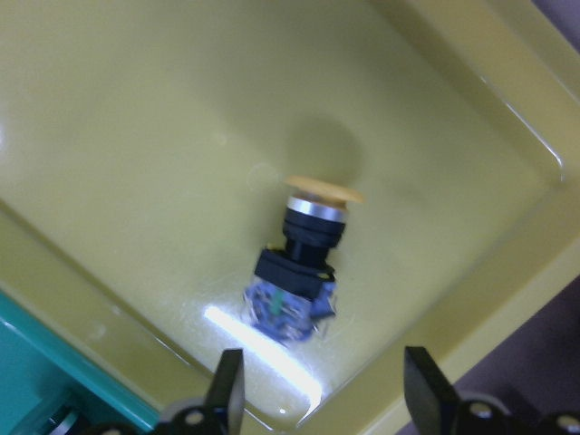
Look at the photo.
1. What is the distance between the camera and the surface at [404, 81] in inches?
Seen from the camera, the surface at [404, 81] lies at a depth of 8.1 inches.
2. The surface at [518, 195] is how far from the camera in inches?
From the viewpoint of this photo, the surface at [518, 195] is 8.4 inches away.
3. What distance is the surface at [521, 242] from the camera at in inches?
The camera sees the surface at [521, 242] at a depth of 8.2 inches.
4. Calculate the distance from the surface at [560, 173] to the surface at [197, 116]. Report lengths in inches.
Going straight from the surface at [560, 173] to the surface at [197, 116] covers 7.1 inches.
